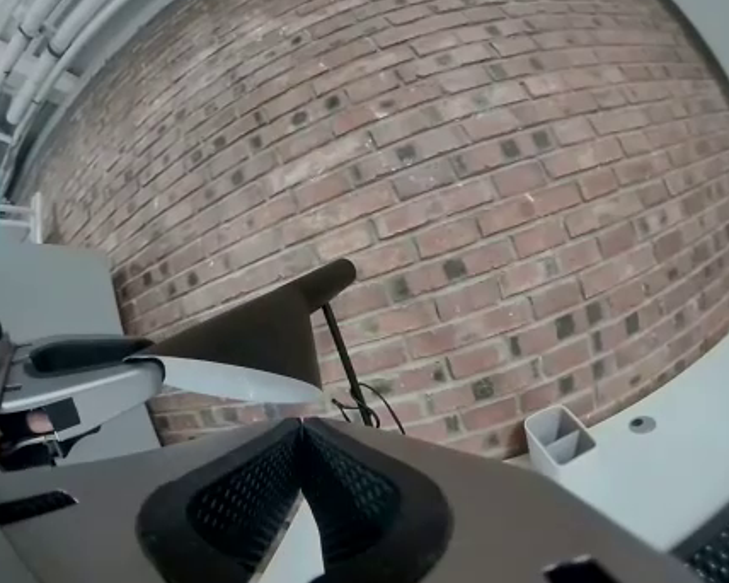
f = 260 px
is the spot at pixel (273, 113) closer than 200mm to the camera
no
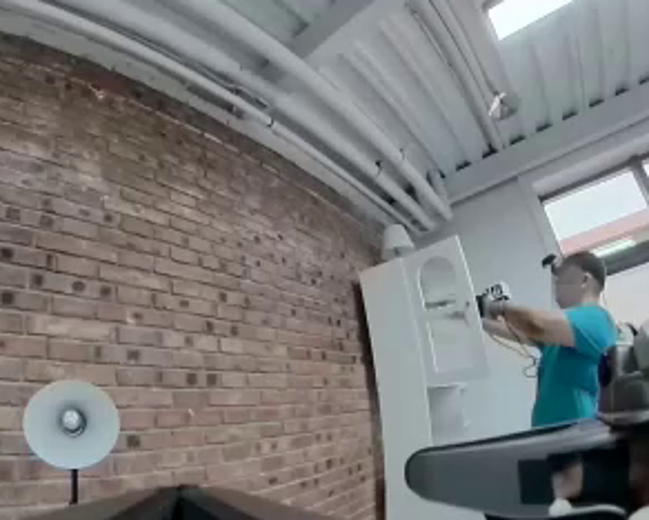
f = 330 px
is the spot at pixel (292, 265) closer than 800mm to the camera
no
